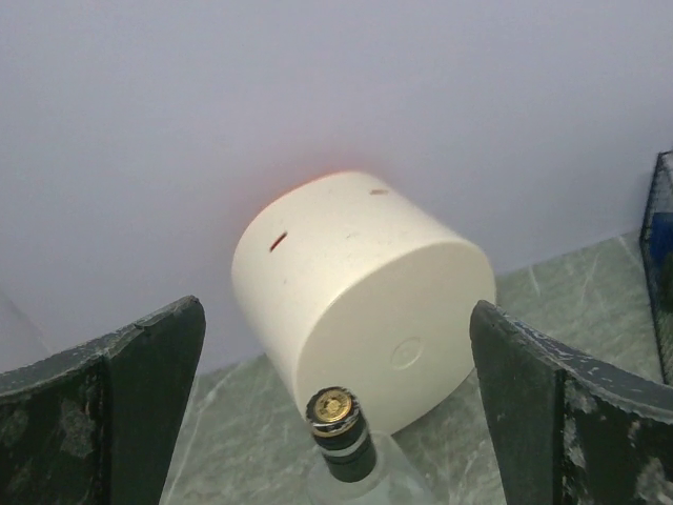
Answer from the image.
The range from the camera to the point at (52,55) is 421 mm.
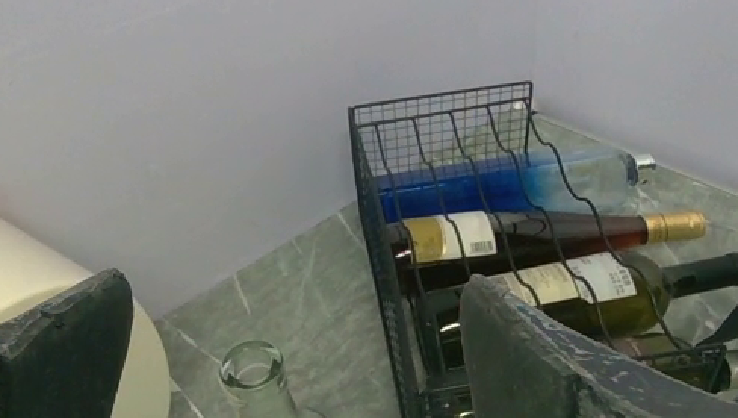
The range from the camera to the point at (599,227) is 656 mm.
